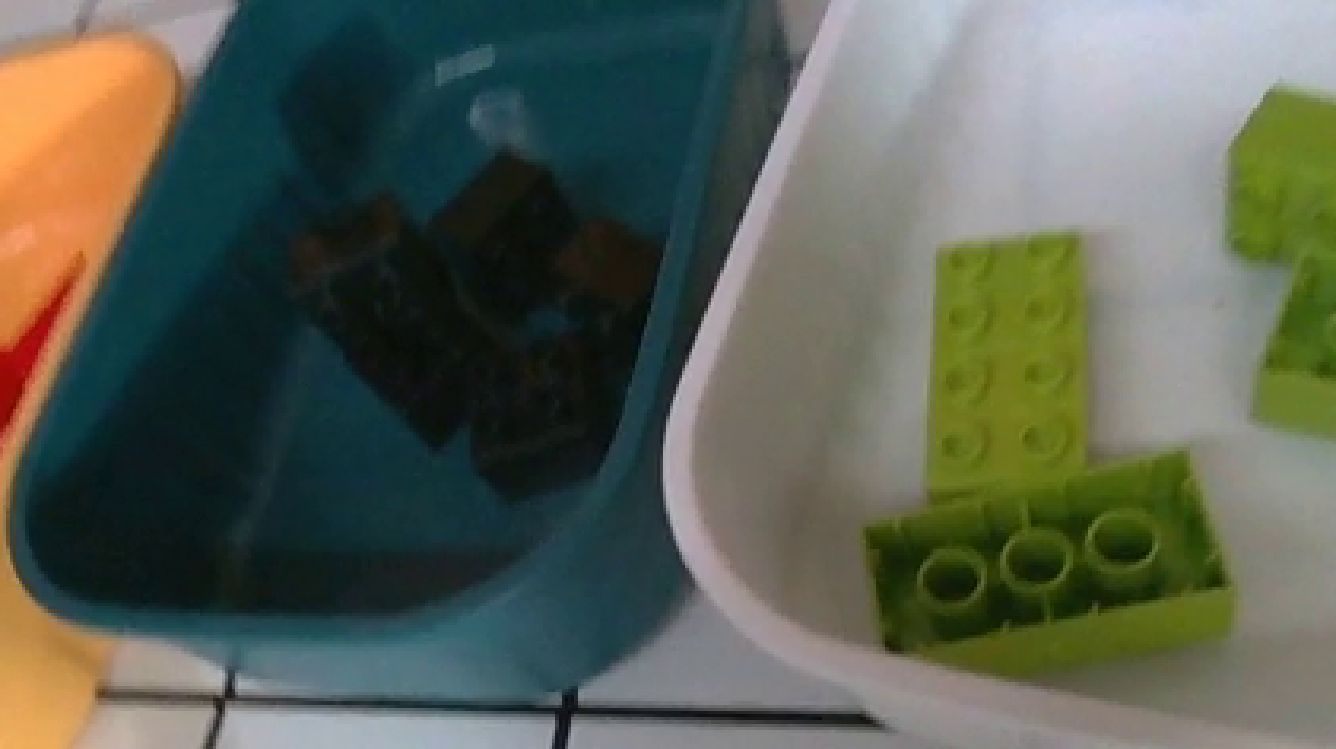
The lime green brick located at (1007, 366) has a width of 31 millimeters.
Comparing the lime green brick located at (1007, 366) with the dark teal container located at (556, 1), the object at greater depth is the dark teal container.
